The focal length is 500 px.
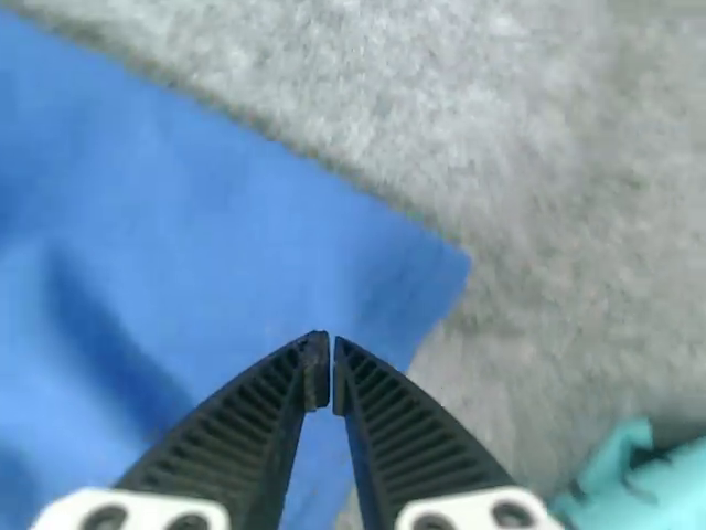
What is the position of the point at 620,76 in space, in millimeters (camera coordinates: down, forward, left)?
(-59, 155, -80)

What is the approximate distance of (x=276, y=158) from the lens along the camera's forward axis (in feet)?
0.49

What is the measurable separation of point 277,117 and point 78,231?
0.222ft

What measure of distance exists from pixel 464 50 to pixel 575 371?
0.12 metres

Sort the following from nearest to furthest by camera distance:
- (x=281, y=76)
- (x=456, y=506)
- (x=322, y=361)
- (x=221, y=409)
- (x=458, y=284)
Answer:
(x=456, y=506) → (x=221, y=409) → (x=322, y=361) → (x=281, y=76) → (x=458, y=284)

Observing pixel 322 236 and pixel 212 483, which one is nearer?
pixel 212 483

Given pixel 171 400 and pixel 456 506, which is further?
pixel 171 400

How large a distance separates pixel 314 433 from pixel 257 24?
5.10 inches

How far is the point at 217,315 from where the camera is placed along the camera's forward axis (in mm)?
159

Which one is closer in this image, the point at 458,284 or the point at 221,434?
the point at 221,434

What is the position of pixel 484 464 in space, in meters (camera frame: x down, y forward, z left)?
(0.034, 0.086, -0.021)

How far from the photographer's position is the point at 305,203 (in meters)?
0.15

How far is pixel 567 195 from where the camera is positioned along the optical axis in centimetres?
16.2

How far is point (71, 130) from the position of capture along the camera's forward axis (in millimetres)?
141

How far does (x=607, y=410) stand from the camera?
0.18 metres

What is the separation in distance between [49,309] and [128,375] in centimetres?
3.1

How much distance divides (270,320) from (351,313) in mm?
26

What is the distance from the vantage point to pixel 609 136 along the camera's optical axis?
15.9cm

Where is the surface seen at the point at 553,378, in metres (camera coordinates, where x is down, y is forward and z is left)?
(0.040, 0.178, -0.067)

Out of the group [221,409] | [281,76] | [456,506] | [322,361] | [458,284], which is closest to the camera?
[456,506]

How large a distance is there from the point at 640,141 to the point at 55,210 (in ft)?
0.59

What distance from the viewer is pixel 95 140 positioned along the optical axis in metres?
0.14

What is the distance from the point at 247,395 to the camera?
0.343 feet
